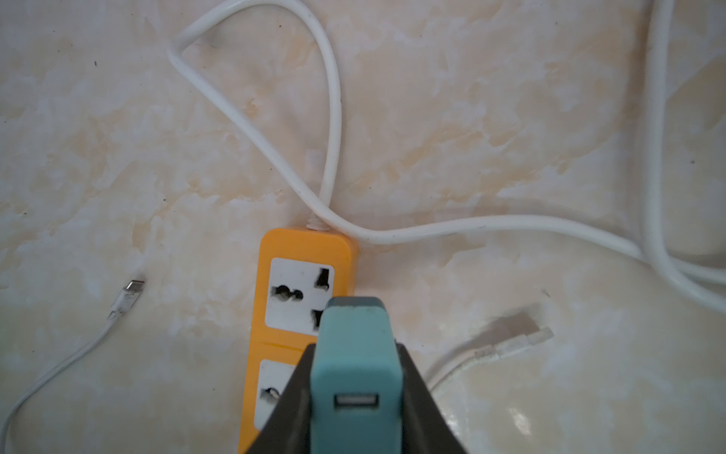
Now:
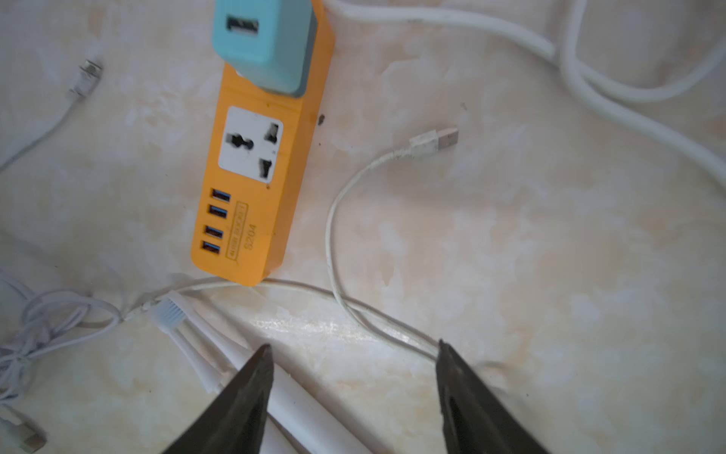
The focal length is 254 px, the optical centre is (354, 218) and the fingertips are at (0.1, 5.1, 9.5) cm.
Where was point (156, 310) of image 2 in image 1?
out of view
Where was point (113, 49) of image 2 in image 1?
[157, 261]
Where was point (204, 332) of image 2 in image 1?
out of view
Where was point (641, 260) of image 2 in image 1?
out of view
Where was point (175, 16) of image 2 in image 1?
[219, 225]
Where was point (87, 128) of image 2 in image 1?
[127, 342]
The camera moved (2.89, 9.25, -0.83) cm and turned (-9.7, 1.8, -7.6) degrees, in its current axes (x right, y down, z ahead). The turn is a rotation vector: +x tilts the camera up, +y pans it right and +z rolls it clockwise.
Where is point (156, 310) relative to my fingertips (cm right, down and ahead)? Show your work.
In image 1: out of view, so can't triangulate
Depth by eye ≈ 18.2 cm
Right of the camera ≈ -14.2 cm
Down from the camera ≈ 6.2 cm
Offset = (right, down, depth) − fingertips = (-14.2, 6.2, 18.2) − (0.1, 5.1, 9.5) = (-14.3, 1.1, 8.7) cm
Is that point where the fingertips would close? no
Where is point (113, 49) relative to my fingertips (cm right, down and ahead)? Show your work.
In image 1: (157, 261)
Lens distortion: small, but non-square pixels can throw off triangulation
Depth by eye ≈ 18.2 cm
Right of the camera ≈ -17.4 cm
Down from the camera ≈ -11.3 cm
Offset = (right, down, depth) − fingertips = (-17.4, -11.3, 18.2) − (0.1, 5.1, 9.5) = (-17.5, -16.4, 8.7) cm
Is that point where the fingertips would close? no
